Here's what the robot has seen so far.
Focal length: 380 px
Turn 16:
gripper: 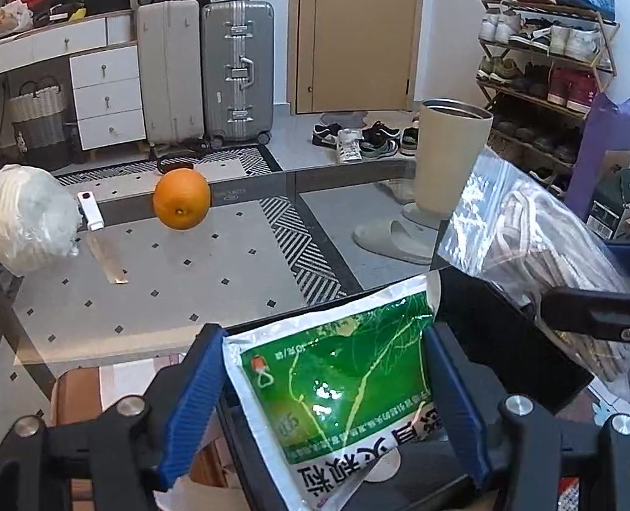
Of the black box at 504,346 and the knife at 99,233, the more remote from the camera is the knife.
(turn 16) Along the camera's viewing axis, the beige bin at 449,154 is 376 millimetres out.
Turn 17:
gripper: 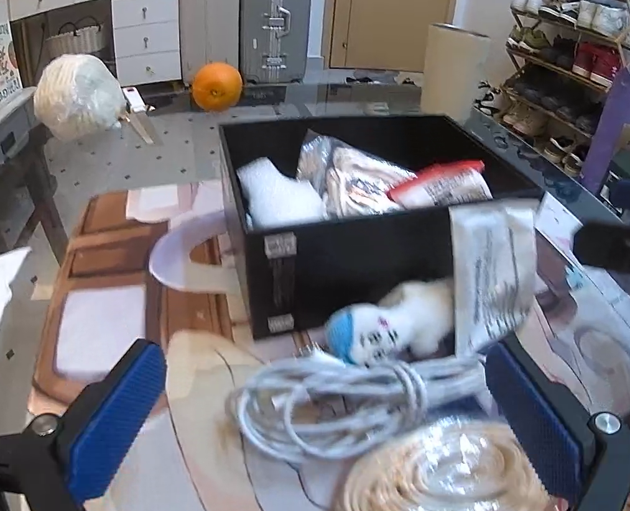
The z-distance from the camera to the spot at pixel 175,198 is 291 millimetres.
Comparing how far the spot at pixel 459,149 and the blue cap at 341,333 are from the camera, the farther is the spot at pixel 459,149.
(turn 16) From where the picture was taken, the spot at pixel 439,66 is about 2220 millimetres away.
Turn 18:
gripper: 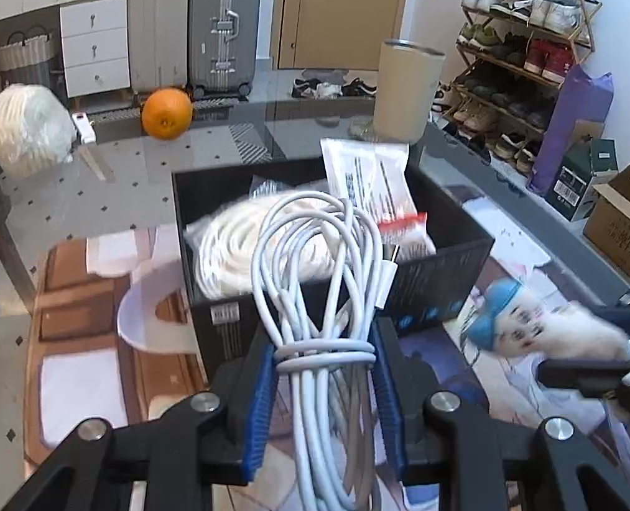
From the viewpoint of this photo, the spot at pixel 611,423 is 188 millimetres away.
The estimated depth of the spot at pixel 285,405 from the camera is 199 millimetres.
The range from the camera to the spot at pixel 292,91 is 1819 millimetres.
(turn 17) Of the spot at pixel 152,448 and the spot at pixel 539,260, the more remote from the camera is the spot at pixel 539,260.
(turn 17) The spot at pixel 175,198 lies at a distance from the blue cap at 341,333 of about 191 millimetres.
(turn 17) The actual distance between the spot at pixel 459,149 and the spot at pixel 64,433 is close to 280 millimetres.
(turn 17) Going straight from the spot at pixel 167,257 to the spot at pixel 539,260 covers 271 millimetres.
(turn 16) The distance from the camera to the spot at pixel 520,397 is 76 millimetres.
